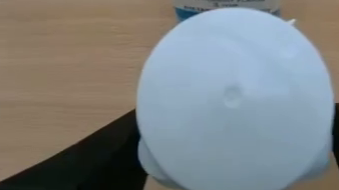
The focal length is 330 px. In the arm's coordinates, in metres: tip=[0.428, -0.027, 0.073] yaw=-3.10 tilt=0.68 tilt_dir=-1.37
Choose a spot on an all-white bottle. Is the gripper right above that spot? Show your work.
All-white bottle: pixel (232, 104)
Going straight down, the gripper lands at: (241, 115)
Gap right in the image ≈ 0.000 m
Gap up in the image ≈ -0.005 m, after correcting for the viewing angle (in raw pixels, the point is above the landing spot)
Image right, in the arm's axes = (cos(yaw), sin(yaw)) = (cos(-3.10), sin(-3.10)) = (-0.999, -0.042)
Image up, in the arm's axes = (-sin(yaw), cos(yaw)) = (0.042, -0.999)
Move = gap right · image right + gap up · image up = 0.000 · (-0.999, -0.042) + (-0.005) · (0.042, -0.999) = (0.000, 0.005) m
New position = tip + move = (0.428, -0.027) + (0.000, 0.005) = (0.428, -0.022) m
Distance to move = √(0.000² + 0.005²) = 0.005 m
Lined up (within 0.02 m)? 0.005 < 0.02, so yes
